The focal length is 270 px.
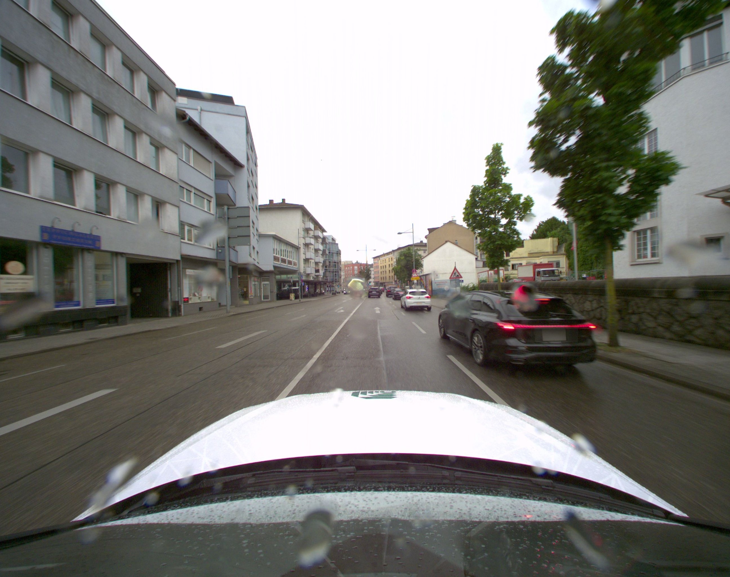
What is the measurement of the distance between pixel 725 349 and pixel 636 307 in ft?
6.77

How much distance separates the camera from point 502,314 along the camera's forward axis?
4.72 meters

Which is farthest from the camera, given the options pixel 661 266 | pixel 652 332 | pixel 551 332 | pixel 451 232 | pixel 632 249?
pixel 451 232

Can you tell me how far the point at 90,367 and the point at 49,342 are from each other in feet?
20.7

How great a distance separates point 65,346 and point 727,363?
1693 cm

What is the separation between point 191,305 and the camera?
62.5 feet

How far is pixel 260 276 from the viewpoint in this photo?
3577 centimetres

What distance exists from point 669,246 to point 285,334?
67.9 feet

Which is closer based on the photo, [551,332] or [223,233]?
[551,332]

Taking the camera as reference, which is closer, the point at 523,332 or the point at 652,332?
the point at 523,332

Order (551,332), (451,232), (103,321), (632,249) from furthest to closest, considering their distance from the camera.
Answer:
1. (451,232)
2. (632,249)
3. (103,321)
4. (551,332)

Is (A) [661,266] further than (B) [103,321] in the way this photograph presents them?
Yes

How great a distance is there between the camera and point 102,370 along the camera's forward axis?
18.4 ft

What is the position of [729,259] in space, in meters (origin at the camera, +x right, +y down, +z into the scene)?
(17.57, -1.30, 13.36)

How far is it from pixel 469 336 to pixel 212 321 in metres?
15.4

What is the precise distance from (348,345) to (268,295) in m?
31.8

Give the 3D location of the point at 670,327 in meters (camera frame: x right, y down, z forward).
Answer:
(7.32, 0.99, 6.66)

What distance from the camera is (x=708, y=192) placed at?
12.7 m

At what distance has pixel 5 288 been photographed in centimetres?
955

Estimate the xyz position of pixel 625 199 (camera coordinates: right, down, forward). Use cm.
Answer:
(527, -179, 564)

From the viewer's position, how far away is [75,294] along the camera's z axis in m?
12.9

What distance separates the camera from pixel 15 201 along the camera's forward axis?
9548mm

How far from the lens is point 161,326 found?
14171 mm
